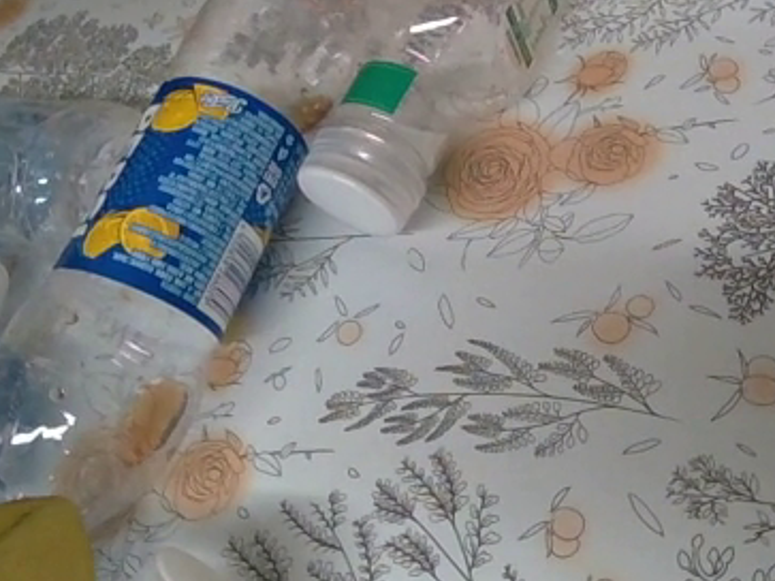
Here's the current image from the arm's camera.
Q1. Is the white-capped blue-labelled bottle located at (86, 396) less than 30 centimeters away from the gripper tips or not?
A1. yes

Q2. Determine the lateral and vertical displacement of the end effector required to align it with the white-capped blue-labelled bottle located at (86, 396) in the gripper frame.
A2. 12.1 centimeters left, 8.2 centimeters down

